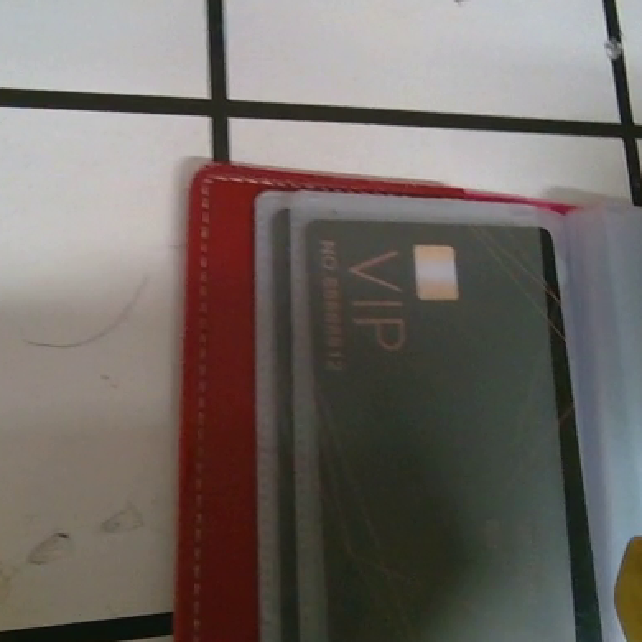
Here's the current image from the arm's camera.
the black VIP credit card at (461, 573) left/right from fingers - 1.2 inches right
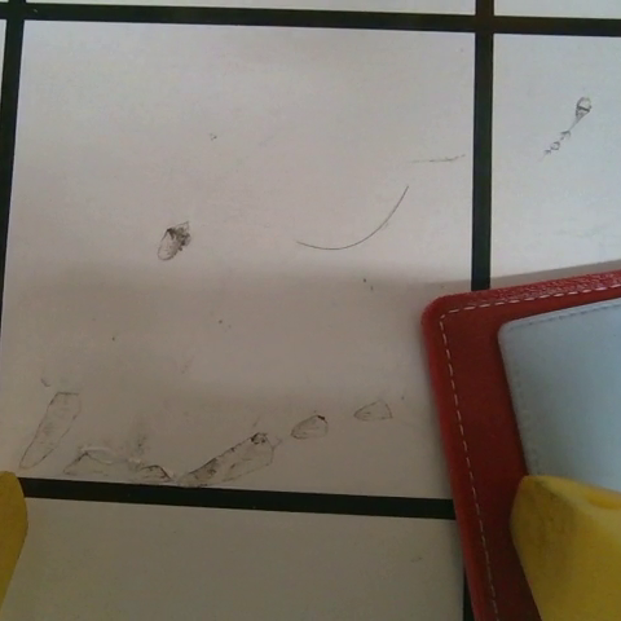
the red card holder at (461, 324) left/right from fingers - 1.5 inches right
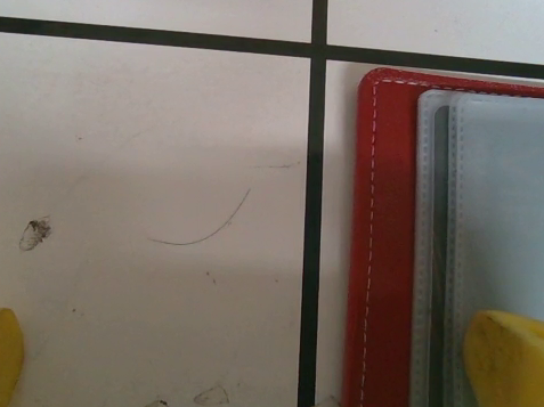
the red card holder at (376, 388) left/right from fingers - 1.1 inches right
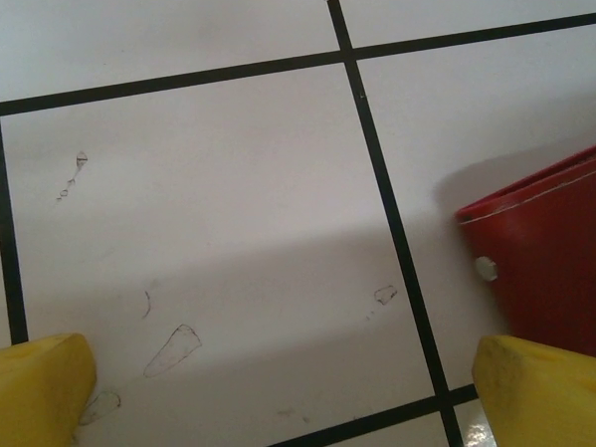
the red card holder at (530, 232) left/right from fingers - 2.4 inches right
